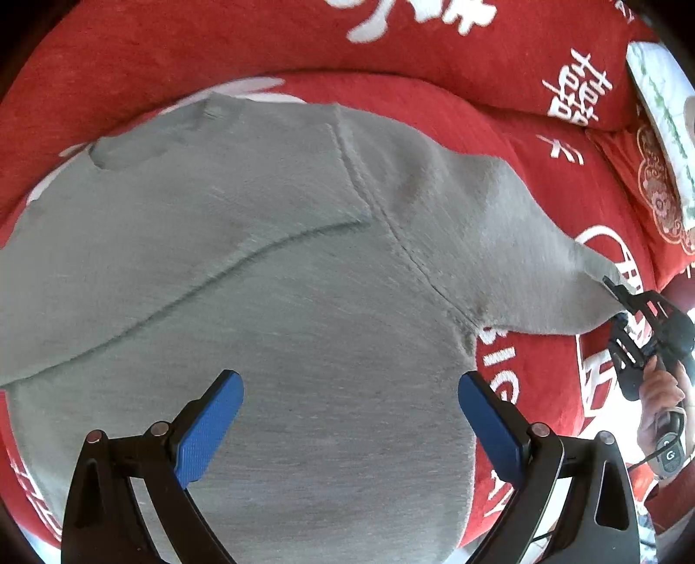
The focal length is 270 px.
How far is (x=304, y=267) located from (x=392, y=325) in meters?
0.057

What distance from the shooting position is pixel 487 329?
6.71 inches

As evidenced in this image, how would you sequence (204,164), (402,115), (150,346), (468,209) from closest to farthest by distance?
(150,346), (204,164), (468,209), (402,115)

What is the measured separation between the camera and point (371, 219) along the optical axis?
0.497 ft

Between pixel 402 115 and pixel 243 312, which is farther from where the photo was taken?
pixel 402 115

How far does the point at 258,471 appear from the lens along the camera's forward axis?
0.118 metres

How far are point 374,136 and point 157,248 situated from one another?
16.0 centimetres

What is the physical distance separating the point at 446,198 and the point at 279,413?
16.8 centimetres

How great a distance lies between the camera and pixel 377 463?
13.1 cm

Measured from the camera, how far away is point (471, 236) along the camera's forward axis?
6.52 inches

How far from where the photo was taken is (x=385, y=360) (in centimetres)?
14.2

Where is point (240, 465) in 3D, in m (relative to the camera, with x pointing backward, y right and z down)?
(-0.117, -0.059, 0.093)

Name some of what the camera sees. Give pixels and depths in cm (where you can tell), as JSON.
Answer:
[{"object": "red backrest cushion", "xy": [260, 39]}, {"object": "grey knitted sweater", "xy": [269, 269], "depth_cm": 13.7}, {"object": "red sofa cover", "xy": [542, 360], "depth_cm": 18.5}]

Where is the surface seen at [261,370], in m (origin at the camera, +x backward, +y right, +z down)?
(-0.129, -0.045, 0.038)

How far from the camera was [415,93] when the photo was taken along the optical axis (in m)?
0.210

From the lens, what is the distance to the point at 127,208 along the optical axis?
12.2 cm

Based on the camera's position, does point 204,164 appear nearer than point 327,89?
Yes

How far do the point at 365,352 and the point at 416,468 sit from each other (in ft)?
0.260
